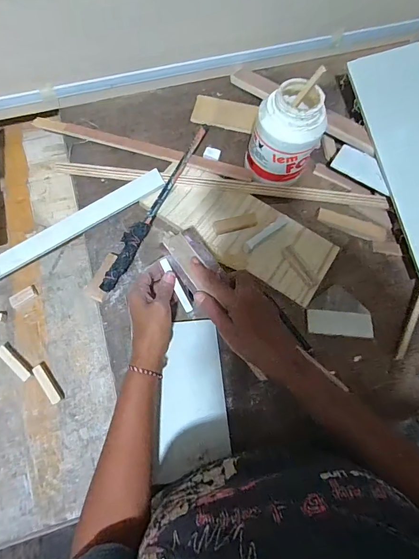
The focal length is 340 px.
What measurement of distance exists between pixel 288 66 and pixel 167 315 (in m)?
0.633

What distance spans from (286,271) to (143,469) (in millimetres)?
312

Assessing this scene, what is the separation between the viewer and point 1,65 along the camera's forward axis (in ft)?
2.117

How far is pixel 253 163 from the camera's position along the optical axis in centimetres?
54.3

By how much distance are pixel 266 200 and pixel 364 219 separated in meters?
0.162

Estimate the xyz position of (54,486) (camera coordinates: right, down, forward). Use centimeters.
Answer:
(-20.9, 27.6, 46.6)

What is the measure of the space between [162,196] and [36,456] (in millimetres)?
413

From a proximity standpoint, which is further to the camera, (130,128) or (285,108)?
(130,128)

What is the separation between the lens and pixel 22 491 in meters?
0.461

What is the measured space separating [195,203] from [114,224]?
0.136 meters

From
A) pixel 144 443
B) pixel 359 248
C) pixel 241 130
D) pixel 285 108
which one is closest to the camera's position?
pixel 144 443

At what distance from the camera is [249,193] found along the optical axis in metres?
0.548

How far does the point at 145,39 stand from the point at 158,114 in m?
0.233

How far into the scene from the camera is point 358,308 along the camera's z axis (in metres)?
0.518

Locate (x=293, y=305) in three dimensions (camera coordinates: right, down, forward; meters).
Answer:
(0.119, 0.035, 0.504)

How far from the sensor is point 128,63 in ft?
2.351

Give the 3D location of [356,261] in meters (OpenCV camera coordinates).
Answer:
(0.224, -0.030, 0.538)

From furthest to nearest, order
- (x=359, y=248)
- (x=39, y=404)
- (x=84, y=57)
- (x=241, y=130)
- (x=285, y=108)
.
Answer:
(x=84, y=57)
(x=241, y=130)
(x=359, y=248)
(x=39, y=404)
(x=285, y=108)

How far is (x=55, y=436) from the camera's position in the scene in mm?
484

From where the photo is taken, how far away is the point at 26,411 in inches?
19.20

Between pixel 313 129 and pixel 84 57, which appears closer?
pixel 313 129

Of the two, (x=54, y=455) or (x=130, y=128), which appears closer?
(x=54, y=455)

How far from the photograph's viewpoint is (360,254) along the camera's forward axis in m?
0.543
